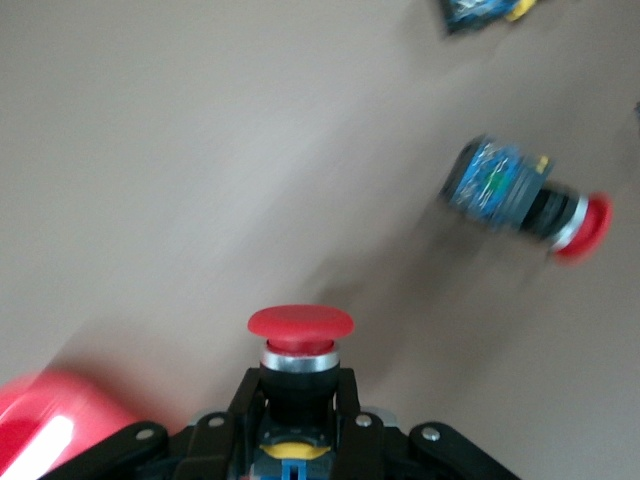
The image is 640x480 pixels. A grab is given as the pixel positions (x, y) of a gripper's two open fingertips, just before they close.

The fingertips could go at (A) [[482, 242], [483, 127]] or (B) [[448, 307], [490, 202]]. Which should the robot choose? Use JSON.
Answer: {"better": "A", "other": "finger_hits_object"}

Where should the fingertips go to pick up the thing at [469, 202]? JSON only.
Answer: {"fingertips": [[461, 261], [531, 114]]}

